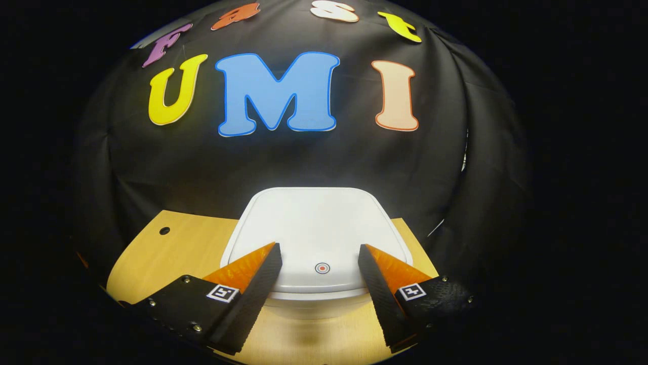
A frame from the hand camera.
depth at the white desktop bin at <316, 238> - 7.1 inches.
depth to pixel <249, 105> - 13.9 inches.
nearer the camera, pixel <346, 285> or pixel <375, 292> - Pixel <375, 292>.
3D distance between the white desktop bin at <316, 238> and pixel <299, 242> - 0.8 inches.
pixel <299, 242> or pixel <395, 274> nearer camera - Pixel <395, 274>.
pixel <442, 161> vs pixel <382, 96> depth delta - 4.4 inches.
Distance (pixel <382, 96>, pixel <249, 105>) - 15.1 inches.
